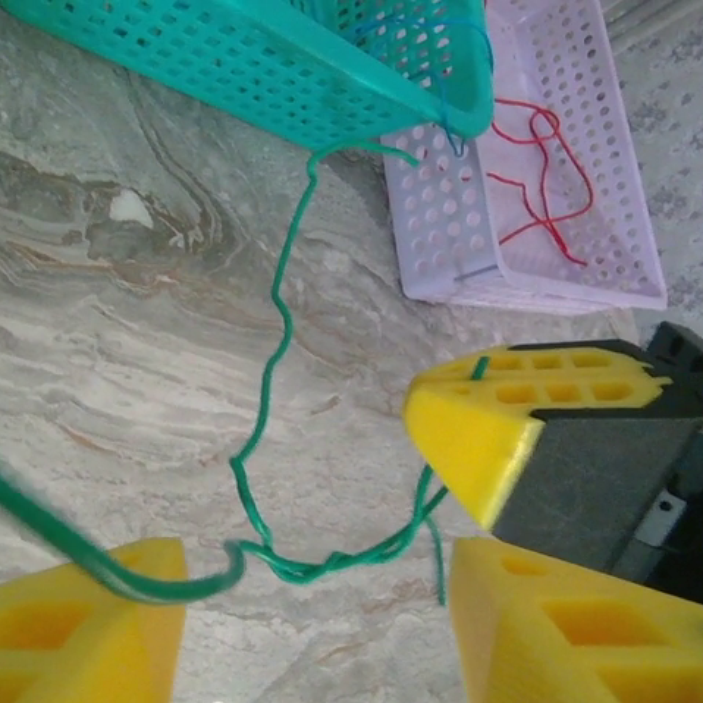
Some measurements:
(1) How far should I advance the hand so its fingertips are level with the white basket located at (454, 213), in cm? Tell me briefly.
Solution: Around 28.5 centimetres forward.
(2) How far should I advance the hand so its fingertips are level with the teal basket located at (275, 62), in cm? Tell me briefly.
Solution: Around 21.9 centimetres forward.
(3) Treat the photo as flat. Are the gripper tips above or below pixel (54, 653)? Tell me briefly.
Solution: The gripper tips appear above pixel (54, 653) in the photo.
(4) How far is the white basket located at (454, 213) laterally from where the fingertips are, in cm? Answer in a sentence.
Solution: That's 8.4 centimetres right.
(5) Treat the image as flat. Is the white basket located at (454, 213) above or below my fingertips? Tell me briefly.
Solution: The white basket located at (454, 213) appears above the fingertips in the image.
